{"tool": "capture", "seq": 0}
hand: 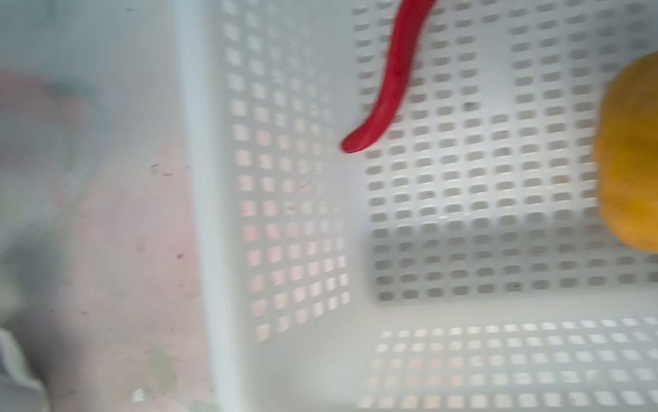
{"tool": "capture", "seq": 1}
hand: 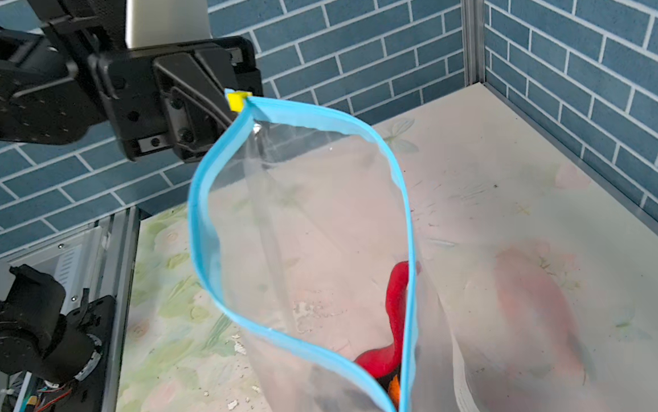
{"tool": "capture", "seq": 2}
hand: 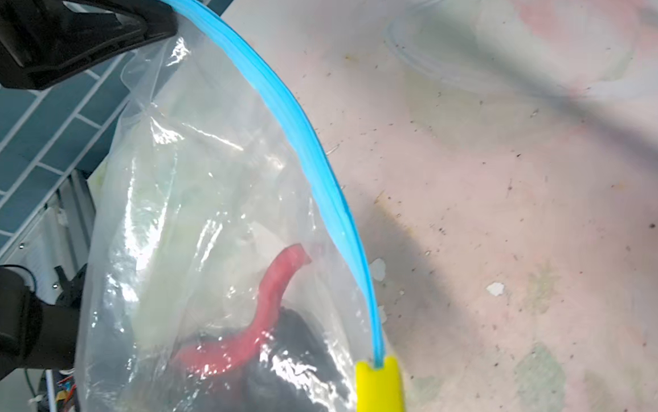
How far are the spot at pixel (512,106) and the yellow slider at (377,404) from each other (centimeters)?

I'd say 28.3 cm.

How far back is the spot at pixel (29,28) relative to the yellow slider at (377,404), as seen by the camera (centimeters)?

Estimated 10.6 cm.

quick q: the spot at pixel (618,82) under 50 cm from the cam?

yes

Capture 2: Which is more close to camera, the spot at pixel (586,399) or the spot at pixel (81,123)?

The spot at pixel (586,399), by the look of it.

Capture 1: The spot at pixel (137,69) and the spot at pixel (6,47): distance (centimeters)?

About 13.0 cm apart.

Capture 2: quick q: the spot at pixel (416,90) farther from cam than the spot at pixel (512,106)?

yes

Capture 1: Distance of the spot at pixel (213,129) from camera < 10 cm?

no

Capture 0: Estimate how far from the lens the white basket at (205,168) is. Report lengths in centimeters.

It's roughly 16.9 cm from the lens.

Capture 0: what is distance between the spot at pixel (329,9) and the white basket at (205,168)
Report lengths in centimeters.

Looks like 15.0 cm.

